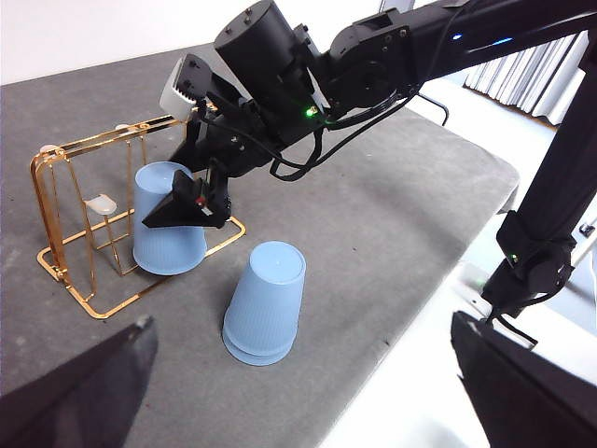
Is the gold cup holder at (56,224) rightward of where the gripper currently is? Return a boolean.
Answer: False
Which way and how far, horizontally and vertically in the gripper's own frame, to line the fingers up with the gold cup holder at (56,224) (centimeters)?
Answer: 25 centimetres to the left, 8 centimetres down
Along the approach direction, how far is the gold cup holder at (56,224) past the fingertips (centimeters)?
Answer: ~30 centimetres
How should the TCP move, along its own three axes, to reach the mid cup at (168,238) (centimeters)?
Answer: 15 centimetres to the left, 10 centimetres down, 32 centimetres forward
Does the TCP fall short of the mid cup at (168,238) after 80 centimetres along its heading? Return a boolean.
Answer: False
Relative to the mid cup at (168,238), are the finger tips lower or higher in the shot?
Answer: Lower
